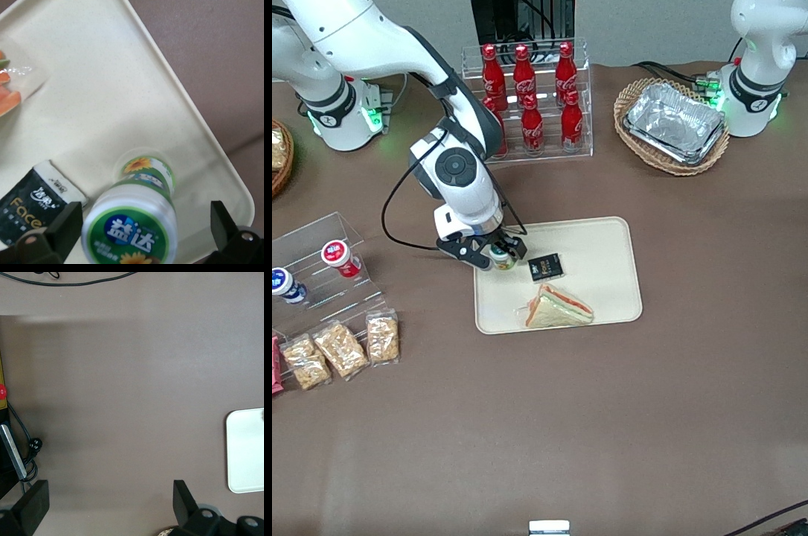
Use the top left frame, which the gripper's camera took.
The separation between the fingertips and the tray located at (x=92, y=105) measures 0.094 meters.
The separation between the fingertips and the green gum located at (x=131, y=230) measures 0.042 meters.
